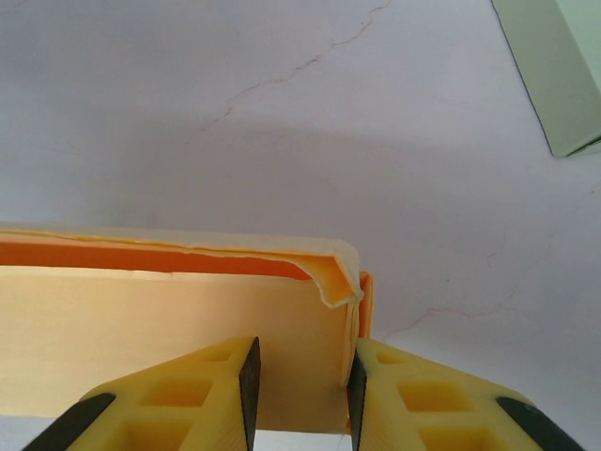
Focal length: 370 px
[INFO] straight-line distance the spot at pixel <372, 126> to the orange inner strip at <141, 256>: 0.163 m
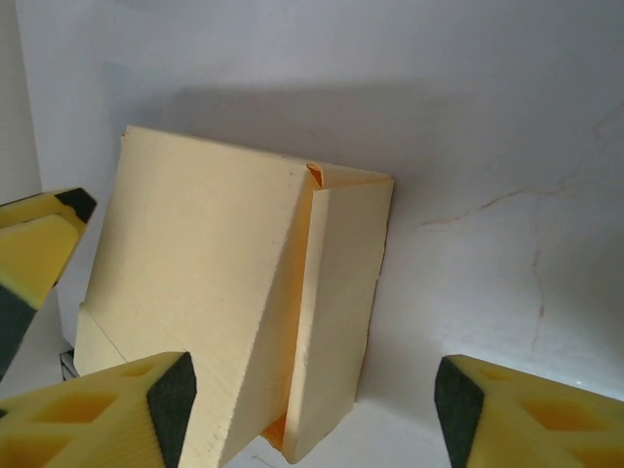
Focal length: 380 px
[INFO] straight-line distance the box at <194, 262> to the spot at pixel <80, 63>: 0.340 m
